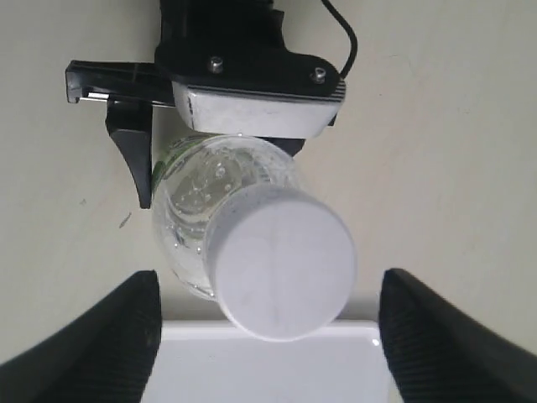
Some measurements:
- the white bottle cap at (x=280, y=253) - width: 1.5 inches
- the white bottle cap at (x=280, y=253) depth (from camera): 4.2 inches
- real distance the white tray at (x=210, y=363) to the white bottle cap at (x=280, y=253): 10.9 inches
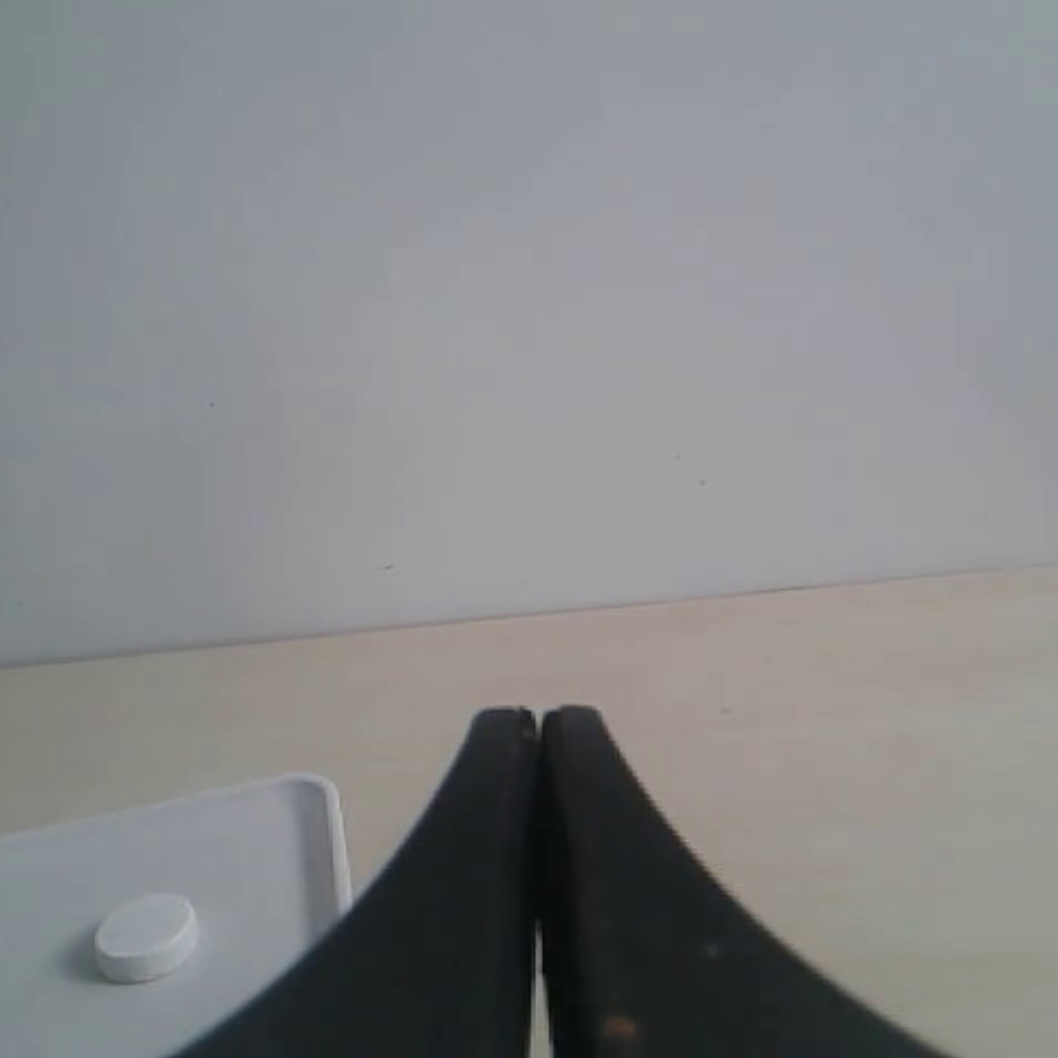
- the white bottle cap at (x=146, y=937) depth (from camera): 17.6 inches
